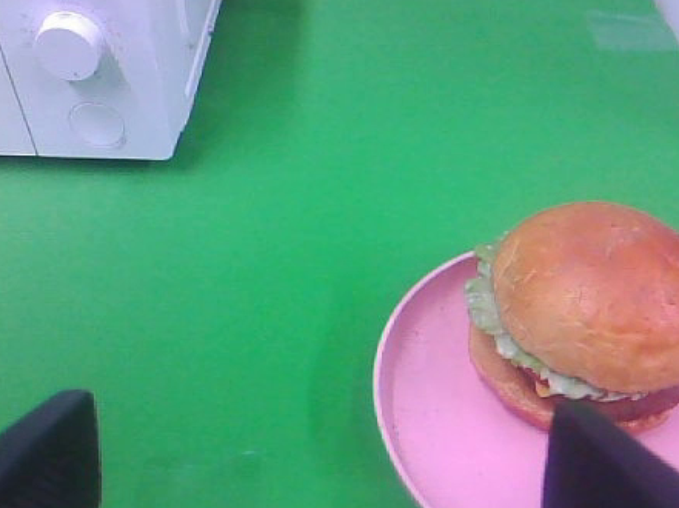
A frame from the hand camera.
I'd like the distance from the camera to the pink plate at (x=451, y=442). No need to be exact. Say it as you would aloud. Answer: Thirty-eight centimetres
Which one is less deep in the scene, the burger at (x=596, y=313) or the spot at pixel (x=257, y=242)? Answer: The burger at (x=596, y=313)
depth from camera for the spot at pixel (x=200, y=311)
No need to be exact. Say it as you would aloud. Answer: Forty-four centimetres
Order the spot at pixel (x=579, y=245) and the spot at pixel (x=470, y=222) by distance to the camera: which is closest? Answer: The spot at pixel (x=579, y=245)
